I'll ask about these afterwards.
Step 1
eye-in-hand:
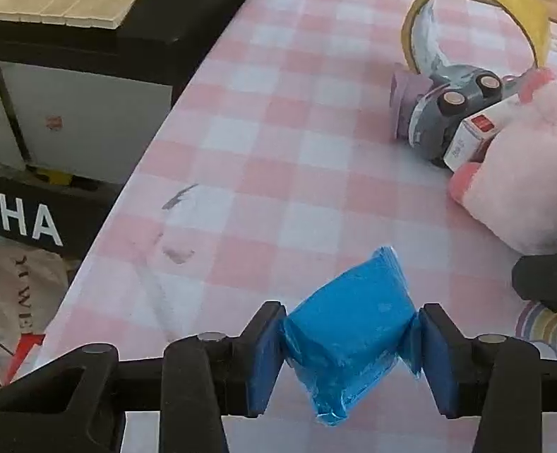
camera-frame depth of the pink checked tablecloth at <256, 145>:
0.283 m
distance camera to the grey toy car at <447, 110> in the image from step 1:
0.249 m
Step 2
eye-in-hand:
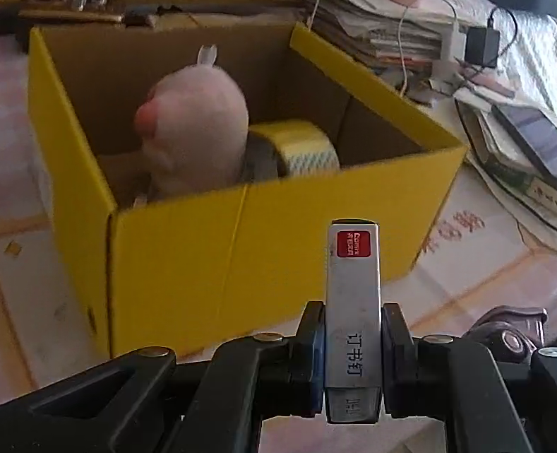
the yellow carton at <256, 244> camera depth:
0.271 m
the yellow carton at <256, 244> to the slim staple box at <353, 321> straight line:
0.152 m
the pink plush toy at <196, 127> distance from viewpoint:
0.331 m
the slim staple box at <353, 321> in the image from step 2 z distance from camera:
0.122 m
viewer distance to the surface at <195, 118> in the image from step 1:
0.296 m
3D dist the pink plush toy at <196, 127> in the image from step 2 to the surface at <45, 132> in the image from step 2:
0.099 m
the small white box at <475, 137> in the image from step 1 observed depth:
0.239 m
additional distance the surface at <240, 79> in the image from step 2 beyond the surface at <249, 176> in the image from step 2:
0.087 m
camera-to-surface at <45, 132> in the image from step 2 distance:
0.312 m
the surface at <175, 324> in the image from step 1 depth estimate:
0.215 m
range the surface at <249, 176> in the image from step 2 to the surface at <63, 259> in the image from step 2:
0.142 m
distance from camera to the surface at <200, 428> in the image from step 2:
0.072 m
